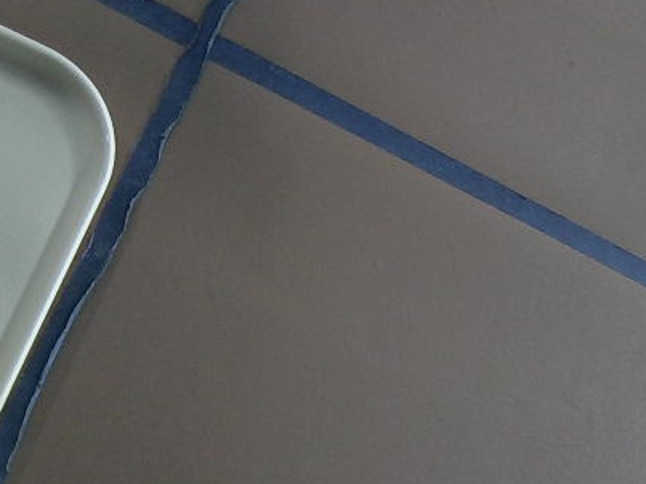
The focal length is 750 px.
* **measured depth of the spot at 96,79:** 27 cm
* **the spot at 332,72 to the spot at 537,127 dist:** 9 cm
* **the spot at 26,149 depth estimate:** 26 cm
